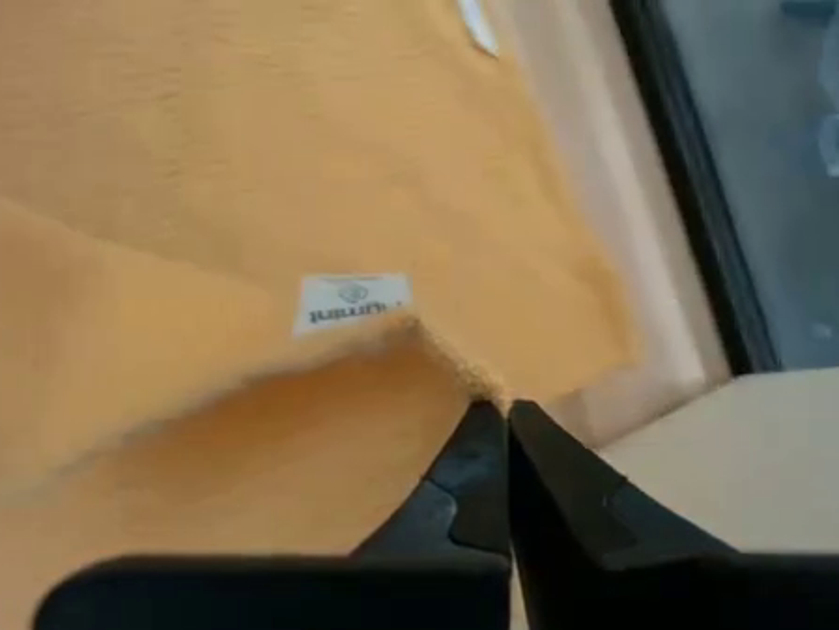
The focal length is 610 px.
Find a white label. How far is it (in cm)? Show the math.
Position in the image: (344, 300)
Edges: (299, 307), (409, 283)
Size in the image = sqrt((409 - 299)**2 + (307 - 283)**2) = 113 px
Actual size ~ 6.0 cm
Depth = focal length * actual size / size in the image = 610 * 6.0 / 113 = 32.4 cm
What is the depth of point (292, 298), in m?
0.29
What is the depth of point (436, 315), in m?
0.33
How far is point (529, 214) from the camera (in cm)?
37.4
